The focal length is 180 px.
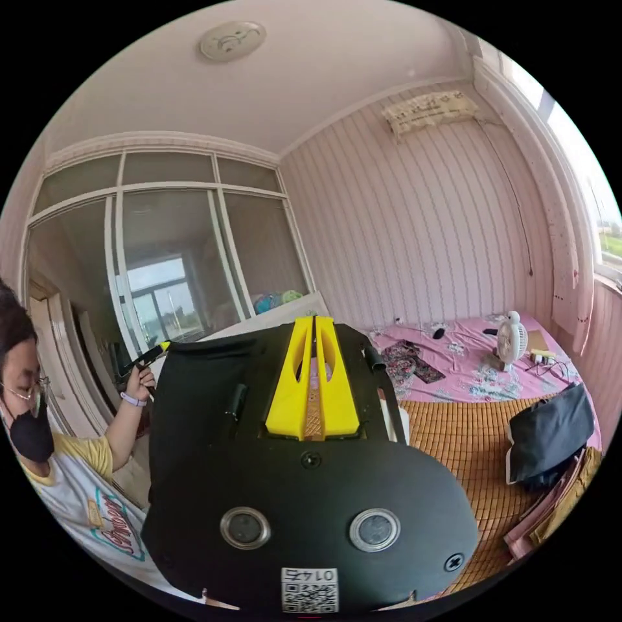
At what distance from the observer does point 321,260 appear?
7.061 feet

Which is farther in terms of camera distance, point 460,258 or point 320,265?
point 320,265

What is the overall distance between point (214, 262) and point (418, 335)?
1963 millimetres

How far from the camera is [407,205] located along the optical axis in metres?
1.374

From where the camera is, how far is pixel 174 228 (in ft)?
3.889

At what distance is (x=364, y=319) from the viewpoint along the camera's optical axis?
2.131 metres

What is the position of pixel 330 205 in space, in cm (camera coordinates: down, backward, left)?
(-125.4, -180.5, -21.2)

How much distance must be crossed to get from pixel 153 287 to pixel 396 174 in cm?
236.4

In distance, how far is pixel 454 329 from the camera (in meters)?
1.293

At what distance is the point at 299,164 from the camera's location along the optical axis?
5.830 ft

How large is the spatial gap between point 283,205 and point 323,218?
599 millimetres

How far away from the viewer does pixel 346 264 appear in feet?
6.525

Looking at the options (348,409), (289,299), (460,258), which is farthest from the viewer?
(289,299)

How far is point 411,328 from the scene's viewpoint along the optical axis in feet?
5.352

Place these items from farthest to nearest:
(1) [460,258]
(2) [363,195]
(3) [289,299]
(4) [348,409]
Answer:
(3) [289,299] → (2) [363,195] → (1) [460,258] → (4) [348,409]

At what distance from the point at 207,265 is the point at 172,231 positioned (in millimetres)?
453

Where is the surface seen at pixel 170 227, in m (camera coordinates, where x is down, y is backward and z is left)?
(-0.774, -1.154, 1.212)

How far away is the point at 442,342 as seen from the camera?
47.49 inches

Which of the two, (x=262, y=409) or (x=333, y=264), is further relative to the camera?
(x=333, y=264)

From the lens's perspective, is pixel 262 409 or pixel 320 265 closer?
pixel 262 409

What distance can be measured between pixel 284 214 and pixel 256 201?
0.428 meters

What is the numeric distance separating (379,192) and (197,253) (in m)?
1.815

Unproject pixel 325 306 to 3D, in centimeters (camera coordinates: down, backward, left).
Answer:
(-14.1, -229.0, -17.4)
